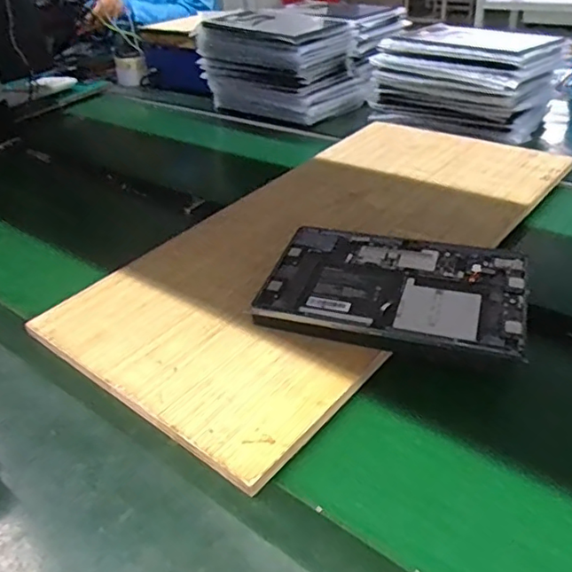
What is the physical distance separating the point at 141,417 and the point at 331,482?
178mm

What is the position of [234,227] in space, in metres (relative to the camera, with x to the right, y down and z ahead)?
(-0.070, -0.079, 0.779)

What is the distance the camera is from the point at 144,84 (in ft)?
4.819

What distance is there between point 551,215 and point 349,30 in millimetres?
530

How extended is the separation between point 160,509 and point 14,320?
348 millimetres

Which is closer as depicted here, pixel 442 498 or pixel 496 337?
pixel 442 498

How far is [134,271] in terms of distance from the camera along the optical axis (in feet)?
2.331

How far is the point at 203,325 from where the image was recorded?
614 mm

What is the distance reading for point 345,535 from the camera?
16.89 inches

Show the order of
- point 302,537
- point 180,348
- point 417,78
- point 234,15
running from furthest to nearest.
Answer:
point 234,15, point 417,78, point 180,348, point 302,537

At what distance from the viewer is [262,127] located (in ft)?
3.898

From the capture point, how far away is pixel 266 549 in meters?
0.425

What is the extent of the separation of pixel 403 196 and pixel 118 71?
922 millimetres

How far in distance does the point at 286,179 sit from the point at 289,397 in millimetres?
444

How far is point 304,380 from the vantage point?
21.20 inches

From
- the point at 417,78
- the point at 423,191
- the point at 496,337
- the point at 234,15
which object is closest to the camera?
the point at 496,337

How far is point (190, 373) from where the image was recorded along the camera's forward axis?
0.554 m

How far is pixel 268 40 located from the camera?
1.063 m

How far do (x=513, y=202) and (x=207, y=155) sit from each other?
2.348 ft

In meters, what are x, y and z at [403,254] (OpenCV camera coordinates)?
(0.130, -0.035, 0.650)

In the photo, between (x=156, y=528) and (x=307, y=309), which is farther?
(x=307, y=309)

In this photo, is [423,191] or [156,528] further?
[423,191]

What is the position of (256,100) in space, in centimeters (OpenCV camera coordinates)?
(-5.9, -36.8, 114.9)
